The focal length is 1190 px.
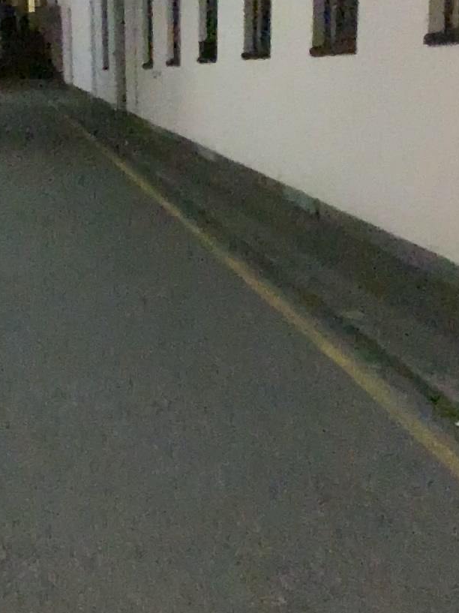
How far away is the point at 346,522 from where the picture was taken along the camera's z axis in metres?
3.59

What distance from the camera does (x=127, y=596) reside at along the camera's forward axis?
3.06 m

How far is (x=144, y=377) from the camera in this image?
16.3 ft

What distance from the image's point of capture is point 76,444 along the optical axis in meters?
4.17

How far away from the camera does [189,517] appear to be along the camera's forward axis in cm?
359
